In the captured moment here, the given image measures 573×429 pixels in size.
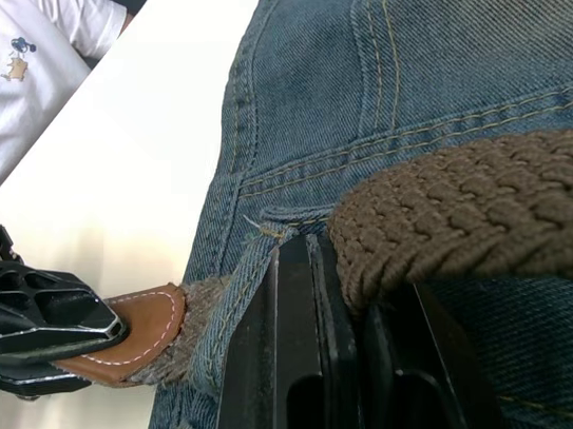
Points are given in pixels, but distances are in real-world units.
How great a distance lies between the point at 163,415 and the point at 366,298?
0.285 feet

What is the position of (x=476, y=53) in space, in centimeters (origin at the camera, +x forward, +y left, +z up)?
(11.3, -5.3, 4.6)

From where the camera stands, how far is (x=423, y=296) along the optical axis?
66 millimetres

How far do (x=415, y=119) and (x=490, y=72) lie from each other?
2.4cm

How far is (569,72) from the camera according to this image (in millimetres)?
99

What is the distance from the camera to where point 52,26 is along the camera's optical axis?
0.655 metres

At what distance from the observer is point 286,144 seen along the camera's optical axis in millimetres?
142

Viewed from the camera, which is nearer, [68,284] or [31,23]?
[68,284]

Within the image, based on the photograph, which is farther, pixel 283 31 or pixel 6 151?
pixel 6 151

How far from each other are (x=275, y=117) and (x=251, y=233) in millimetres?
45

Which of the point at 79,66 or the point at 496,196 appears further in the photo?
the point at 79,66

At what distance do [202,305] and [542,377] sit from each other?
89 mm

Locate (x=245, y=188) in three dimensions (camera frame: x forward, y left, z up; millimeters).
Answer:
(144, 15, 9)

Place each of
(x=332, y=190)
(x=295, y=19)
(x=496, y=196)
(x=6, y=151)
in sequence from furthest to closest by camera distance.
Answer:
(x=6, y=151), (x=295, y=19), (x=332, y=190), (x=496, y=196)

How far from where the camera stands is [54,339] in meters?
0.124

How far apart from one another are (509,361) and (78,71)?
2.474 ft

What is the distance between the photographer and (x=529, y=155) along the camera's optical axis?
0.060 m

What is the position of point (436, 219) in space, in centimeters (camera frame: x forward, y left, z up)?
(5.9, -2.1, -0.1)

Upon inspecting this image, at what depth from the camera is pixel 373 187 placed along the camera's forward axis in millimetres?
74

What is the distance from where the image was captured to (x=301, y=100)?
0.144 metres

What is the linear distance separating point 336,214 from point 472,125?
0.168ft

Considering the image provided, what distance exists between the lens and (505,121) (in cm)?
10.0

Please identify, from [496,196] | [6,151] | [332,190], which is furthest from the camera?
[6,151]
